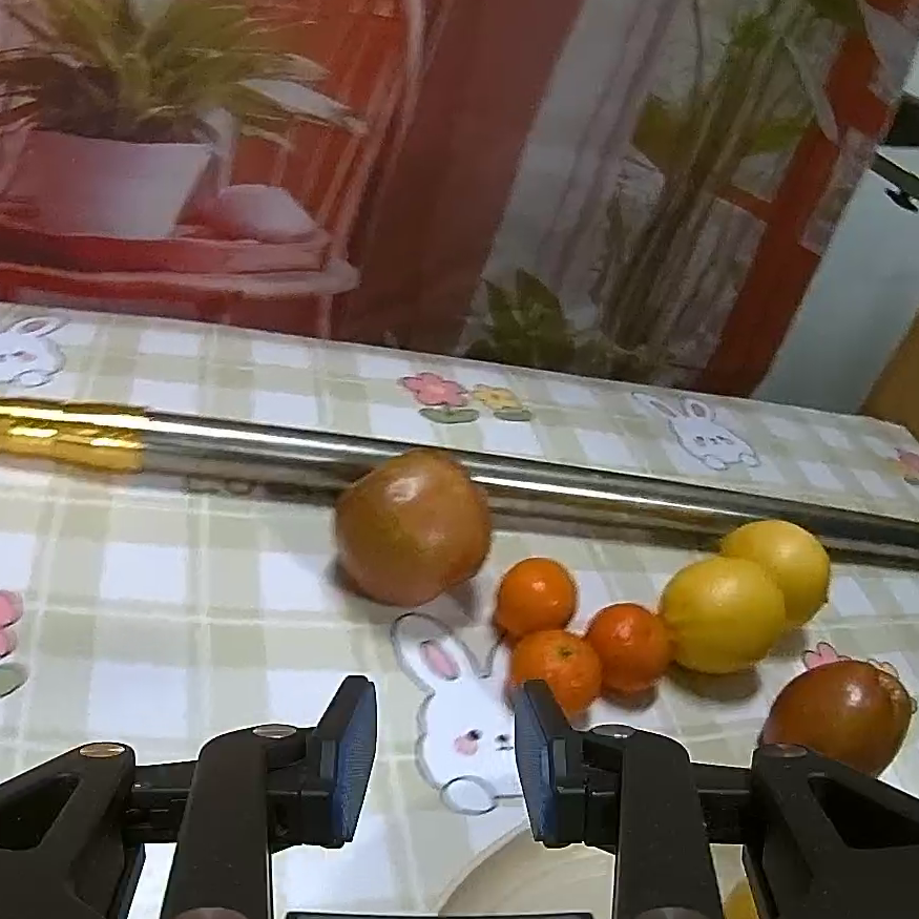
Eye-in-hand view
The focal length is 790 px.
Would you need to subtract from the lemon at (x=719, y=609)'s x-coordinate to reach the centre's x?
Answer:
yes
If the lemon at (x=719, y=609) rolls and bumps the large brown round fruit at (x=411, y=524), does the large brown round fruit at (x=411, y=524) get pushed right or left as the camera sees it?
Answer:
left
